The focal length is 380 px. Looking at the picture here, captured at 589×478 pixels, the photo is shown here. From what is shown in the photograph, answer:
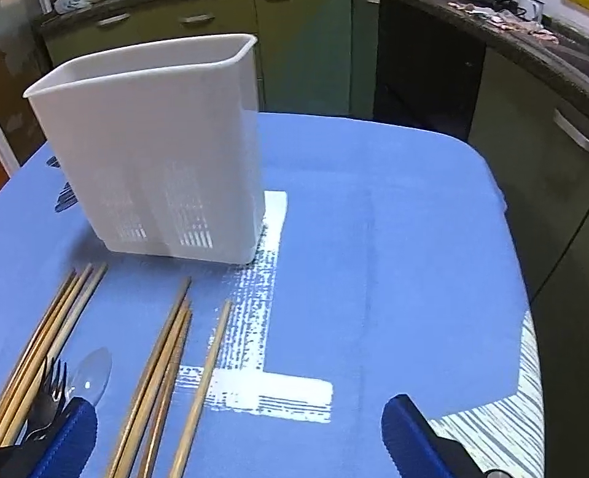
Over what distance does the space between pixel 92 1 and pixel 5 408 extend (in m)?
1.78

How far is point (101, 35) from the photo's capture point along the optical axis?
4.119ft

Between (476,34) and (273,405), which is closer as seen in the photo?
(273,405)

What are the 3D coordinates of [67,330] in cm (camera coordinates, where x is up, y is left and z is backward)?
(-6.5, 16.9, -24.1)

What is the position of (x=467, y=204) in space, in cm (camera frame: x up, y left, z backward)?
(3.9, -17.0, -34.5)

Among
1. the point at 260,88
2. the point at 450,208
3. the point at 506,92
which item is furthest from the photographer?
the point at 260,88

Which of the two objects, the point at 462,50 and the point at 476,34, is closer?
the point at 476,34

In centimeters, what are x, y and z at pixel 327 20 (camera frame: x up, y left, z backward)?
(94.3, -17.3, -143.2)

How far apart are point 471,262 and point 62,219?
1.271 feet

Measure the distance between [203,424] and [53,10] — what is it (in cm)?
190.9

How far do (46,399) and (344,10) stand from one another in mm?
1677

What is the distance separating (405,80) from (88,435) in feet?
4.25

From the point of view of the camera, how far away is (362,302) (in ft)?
0.86

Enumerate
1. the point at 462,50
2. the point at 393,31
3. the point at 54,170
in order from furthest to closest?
the point at 393,31
the point at 462,50
the point at 54,170

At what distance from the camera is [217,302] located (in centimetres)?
26.2

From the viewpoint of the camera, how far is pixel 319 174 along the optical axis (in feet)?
1.21

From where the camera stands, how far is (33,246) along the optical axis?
12.20 inches

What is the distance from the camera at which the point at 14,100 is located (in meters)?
1.01

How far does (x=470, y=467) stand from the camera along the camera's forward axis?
7.1 cm

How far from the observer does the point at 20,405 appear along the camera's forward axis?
19.4 cm

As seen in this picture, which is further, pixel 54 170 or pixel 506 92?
pixel 506 92

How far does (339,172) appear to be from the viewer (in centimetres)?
37.2

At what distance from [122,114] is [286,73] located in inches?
61.30
